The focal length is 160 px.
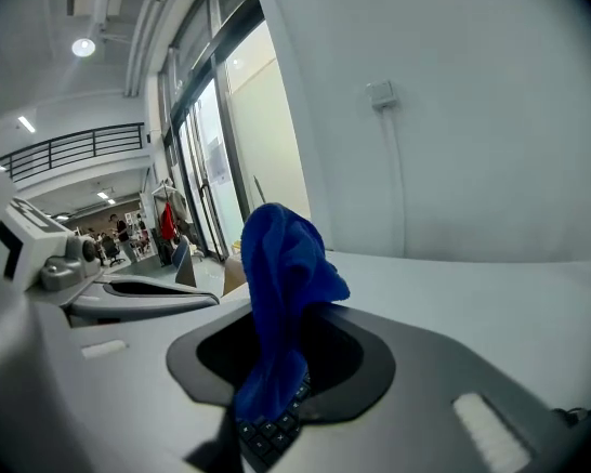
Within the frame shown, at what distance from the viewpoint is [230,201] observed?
1642 mm

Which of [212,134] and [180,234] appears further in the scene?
[180,234]

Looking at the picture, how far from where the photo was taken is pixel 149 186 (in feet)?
10.717

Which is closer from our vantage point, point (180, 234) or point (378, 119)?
point (378, 119)

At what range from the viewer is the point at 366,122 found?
45.2 centimetres

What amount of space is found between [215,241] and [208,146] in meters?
1.297

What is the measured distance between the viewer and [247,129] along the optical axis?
1173 millimetres

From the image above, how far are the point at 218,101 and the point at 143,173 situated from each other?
12.941 feet

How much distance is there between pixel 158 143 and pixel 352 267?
13.887 feet

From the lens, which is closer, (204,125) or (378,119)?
(378,119)

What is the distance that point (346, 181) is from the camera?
57.3 cm

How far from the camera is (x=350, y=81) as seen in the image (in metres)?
0.410

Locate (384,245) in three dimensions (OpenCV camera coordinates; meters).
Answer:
(0.332, 0.037, 0.577)

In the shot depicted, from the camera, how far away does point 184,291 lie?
110 millimetres

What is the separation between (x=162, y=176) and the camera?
2.719 m

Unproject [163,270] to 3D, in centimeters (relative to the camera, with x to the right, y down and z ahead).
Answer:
(-245.9, 69.6, 255.2)

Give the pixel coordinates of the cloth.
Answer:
[279, 268]

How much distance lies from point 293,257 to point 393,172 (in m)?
0.541
